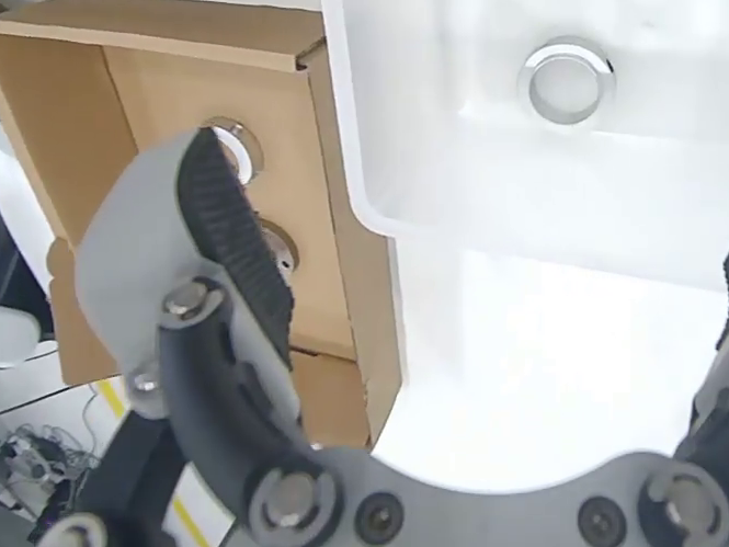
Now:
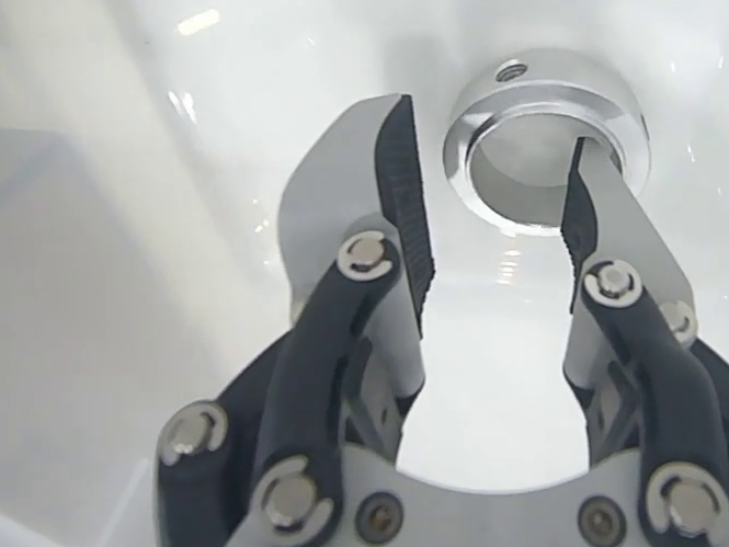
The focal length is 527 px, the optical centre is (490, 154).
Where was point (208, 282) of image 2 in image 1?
[411, 134]
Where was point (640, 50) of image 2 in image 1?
out of view
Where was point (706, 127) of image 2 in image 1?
out of view
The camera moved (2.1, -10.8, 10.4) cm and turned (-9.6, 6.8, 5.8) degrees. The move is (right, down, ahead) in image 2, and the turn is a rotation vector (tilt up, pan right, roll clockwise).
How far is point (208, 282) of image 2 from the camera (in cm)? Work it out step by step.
Match in image 1: (411, 134)
Lens distortion: small
Without the rotation = (411, 134) rotated by (9.6, -6.8, -5.8) degrees = (337, 54)
Parallax in y = 54 - 282 = -228 px
Pixels from centre = 54 - 154 = -100 px
Depth = (focal length × move down - pixels from centre × move ahead) / parallax = (527 × (-10.8) - (-100) × 10.4) / (-228) = (-5691.6 - (-1040)) / (-228) = -4651.6 / (-228) = 20.4 cm
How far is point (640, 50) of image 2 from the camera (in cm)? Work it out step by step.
Match in image 1: out of view, so can't triangulate
Depth ≈ 12.0 cm
